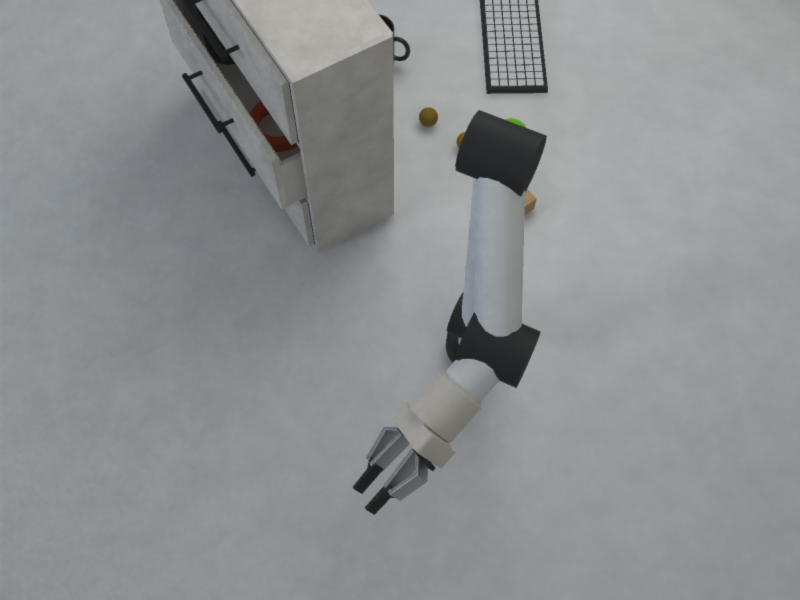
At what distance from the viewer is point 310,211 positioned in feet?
5.491

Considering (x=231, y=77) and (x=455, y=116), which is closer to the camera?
(x=231, y=77)

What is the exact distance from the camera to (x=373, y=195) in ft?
5.684

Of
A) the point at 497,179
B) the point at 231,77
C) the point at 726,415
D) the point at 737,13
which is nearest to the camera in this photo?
the point at 497,179

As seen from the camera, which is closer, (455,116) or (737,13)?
(455,116)

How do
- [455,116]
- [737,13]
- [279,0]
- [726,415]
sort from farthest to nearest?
[737,13] → [455,116] → [726,415] → [279,0]

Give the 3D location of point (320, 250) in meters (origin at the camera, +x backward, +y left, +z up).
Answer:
(-1.790, 0.154, 0.096)

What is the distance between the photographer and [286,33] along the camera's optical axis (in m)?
1.390

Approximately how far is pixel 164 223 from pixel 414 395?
0.609 m

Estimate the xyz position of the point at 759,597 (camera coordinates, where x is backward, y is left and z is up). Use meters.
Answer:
(-1.509, -0.586, -0.485)

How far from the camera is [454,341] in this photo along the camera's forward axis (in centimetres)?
167.4

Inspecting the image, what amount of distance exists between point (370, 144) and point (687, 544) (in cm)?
86.0

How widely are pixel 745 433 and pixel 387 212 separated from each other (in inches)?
30.52

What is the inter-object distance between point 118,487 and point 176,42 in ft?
2.736

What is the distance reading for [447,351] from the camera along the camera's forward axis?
1.685 metres

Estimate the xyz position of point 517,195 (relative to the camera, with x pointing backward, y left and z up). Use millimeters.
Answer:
(-1100, -140, 124)

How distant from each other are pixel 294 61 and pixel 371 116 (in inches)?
7.80

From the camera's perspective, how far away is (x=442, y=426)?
3.798ft

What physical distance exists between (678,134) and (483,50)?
45.4cm

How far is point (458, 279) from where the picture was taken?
1.771 metres

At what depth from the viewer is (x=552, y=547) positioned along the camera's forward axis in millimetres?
1544

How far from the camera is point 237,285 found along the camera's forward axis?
176.4 cm

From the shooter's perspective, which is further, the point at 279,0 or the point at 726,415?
the point at 726,415
